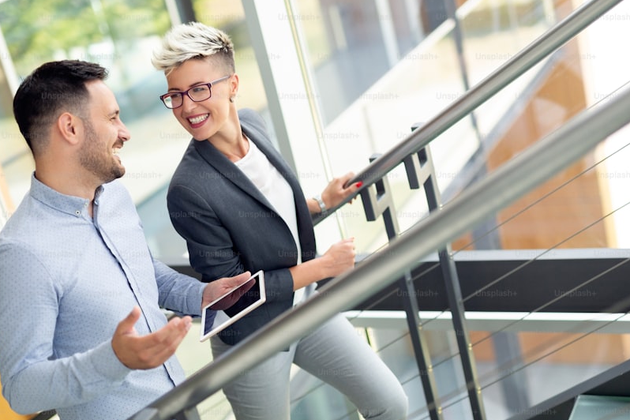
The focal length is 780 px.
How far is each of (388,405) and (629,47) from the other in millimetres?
1679

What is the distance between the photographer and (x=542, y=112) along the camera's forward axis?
3.05 meters

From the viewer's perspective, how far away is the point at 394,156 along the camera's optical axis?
2.09 metres

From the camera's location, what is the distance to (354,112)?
138 inches

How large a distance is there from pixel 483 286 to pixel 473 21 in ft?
3.82

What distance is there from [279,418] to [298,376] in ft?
5.37

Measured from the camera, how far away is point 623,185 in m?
3.02

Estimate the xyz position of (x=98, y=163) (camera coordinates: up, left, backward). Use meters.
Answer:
(0.11, 0.50, -1.79)

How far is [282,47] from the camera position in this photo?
3015 millimetres

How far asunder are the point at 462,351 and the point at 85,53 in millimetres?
2762

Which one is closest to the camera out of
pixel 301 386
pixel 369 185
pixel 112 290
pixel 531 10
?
pixel 112 290

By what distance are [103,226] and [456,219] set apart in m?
1.06

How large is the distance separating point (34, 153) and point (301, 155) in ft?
4.78

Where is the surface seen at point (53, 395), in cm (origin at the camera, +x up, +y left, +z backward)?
(-38, 54, -159)

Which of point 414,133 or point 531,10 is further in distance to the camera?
point 531,10

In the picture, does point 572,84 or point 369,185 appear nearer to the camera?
point 369,185

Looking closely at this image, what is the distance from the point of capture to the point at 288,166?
2.16 m

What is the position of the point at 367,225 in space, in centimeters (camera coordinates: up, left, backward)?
(-7, -24, -363)

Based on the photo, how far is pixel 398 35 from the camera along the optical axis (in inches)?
128

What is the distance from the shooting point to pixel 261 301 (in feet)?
5.69

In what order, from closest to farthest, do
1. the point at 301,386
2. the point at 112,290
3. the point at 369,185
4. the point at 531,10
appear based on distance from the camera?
1. the point at 112,290
2. the point at 369,185
3. the point at 531,10
4. the point at 301,386

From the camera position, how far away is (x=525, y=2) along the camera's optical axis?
9.65ft

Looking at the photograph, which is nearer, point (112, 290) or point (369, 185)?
point (112, 290)
